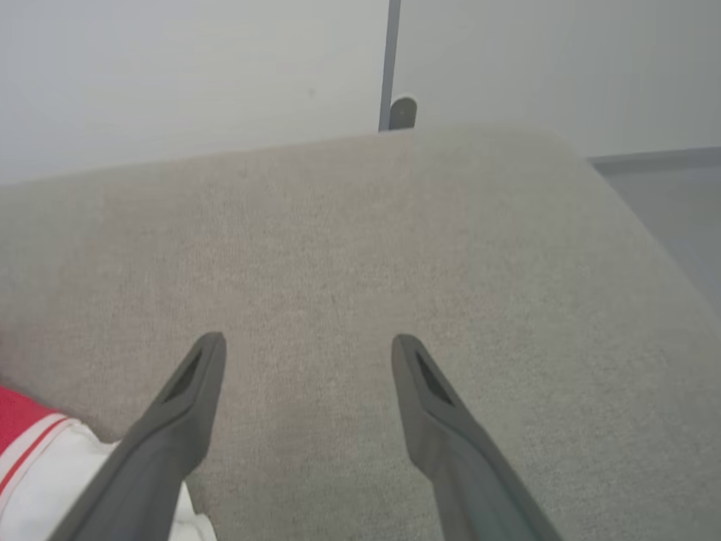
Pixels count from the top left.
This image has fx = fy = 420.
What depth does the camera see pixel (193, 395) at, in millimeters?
88 millimetres
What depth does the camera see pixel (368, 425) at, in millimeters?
250 millimetres
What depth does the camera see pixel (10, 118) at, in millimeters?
488 millimetres
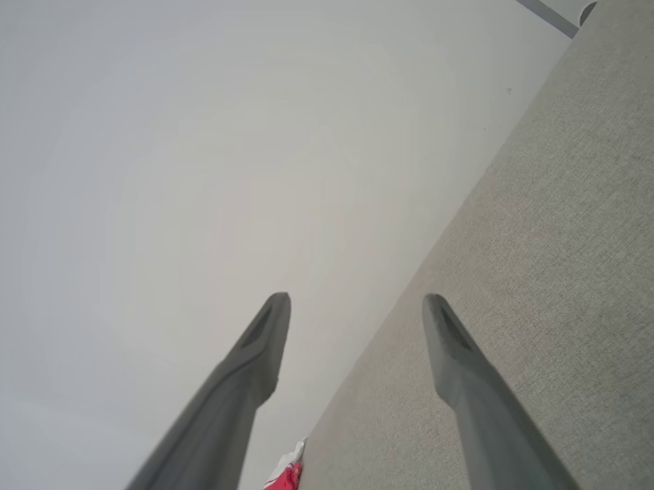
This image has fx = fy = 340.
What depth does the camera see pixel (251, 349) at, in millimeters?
88 millimetres
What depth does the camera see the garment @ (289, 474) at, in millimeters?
588 millimetres
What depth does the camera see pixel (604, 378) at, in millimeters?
153 millimetres
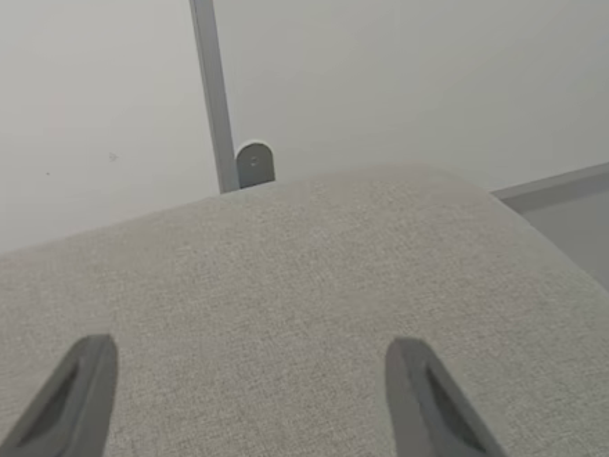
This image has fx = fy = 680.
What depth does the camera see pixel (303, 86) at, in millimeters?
721 millimetres
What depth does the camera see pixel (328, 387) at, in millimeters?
347 millimetres
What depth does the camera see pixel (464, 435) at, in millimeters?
88 millimetres
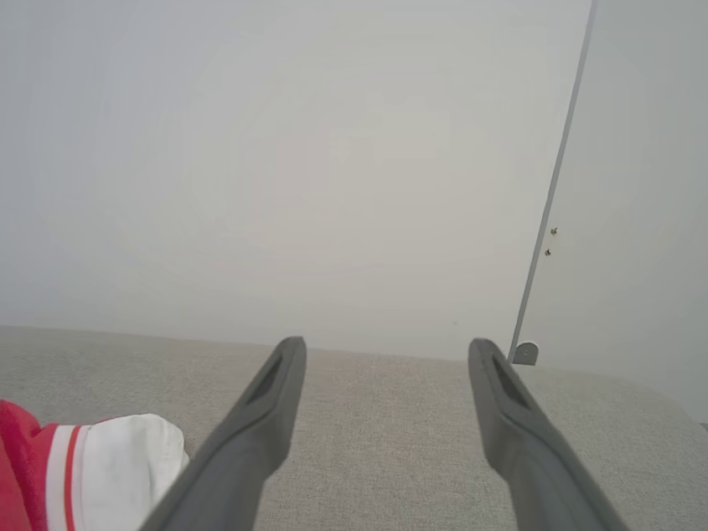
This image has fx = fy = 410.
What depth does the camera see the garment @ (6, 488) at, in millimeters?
216 millimetres
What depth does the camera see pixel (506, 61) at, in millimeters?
523 millimetres
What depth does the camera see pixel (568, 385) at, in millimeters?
469 millimetres
